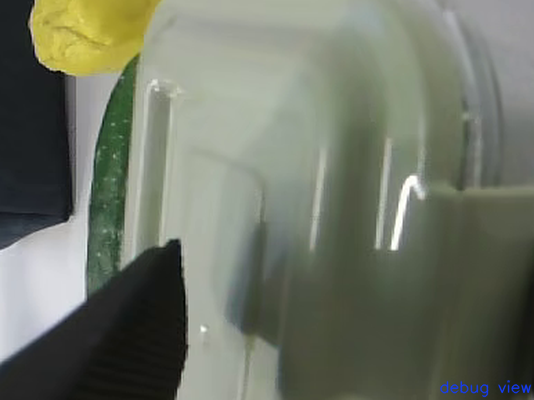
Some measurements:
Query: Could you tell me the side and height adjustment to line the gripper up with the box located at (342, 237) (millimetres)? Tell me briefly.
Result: Roughly 1mm left and 16mm up.
